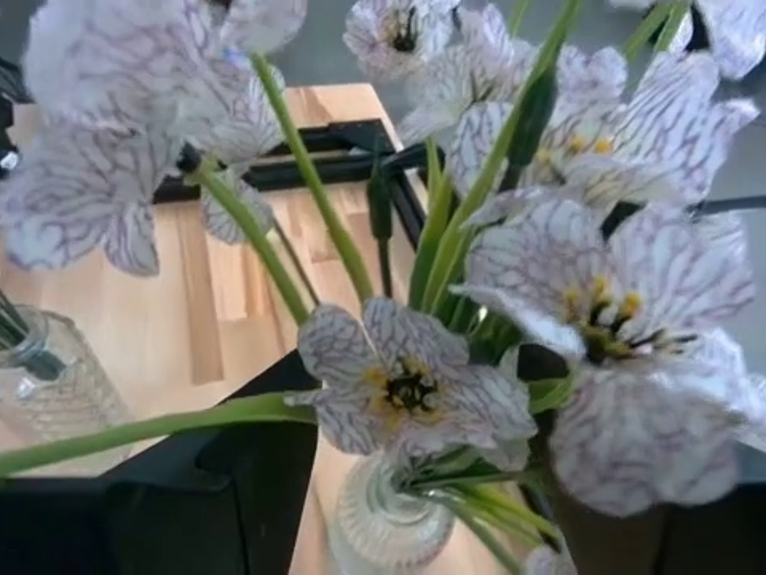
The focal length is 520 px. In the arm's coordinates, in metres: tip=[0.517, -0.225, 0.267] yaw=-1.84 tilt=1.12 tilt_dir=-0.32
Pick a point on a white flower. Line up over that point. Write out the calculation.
White flower: pixel (412, 404)
Going straight down, the gripper lands at: (433, 370)
Gap right in the picture ~ -0.008 m
Gap up in the picture ~ -0.018 m
Picture right, in the arm's axes = (cos(yaw), sin(yaw)) = (cos(-1.84), sin(-1.84)) = (-0.266, -0.964)
Picture up, in the arm's axes = (-sin(yaw), cos(yaw)) = (0.964, -0.266)
Move = gap right * picture right + gap up * picture up = -0.008 * (-0.266, -0.964) + (-0.018) * (0.964, -0.266) = (-0.015, 0.013) m
Goal = tip + move = (0.517, -0.225) + (-0.015, 0.013) = (0.502, -0.212) m
Length of the move = sqrt((-0.015)**2 + 0.013**2) = 0.01985 m
Lined up before moving (within 0.02 m)? 0.01985 < 0.02, so yes
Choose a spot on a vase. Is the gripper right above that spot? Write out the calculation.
Vase: pixel (40, 382)
Going straight down, the gripper lands at: (433, 370)
Gap right in the picture ~ -0.167 m
Gap up in the picture ~ 0.077 m, after correcting for the viewing angle (in raw pixels, the point is below the landing spot)
Picture right, in the arm's axes = (cos(yaw), sin(yaw)) = (cos(-1.84), sin(-1.84)) = (-0.266, -0.964)
Picture up, in the arm's axes = (-sin(yaw), cos(yaw)) = (0.964, -0.266)
Move = gap right * picture right + gap up * picture up = -0.167 * (-0.266, -0.964) + 0.077 * (0.964, -0.266) = (0.119, 0.141) m
Goal = tip + move = (0.517, -0.225) + (0.119, 0.141) = (0.636, -0.084) m
Length of the move = sqrt(0.119**2 + 0.141**2) = 0.185 m
Lined up (within 0.02 m)? 0.185 >= 0.02, so no
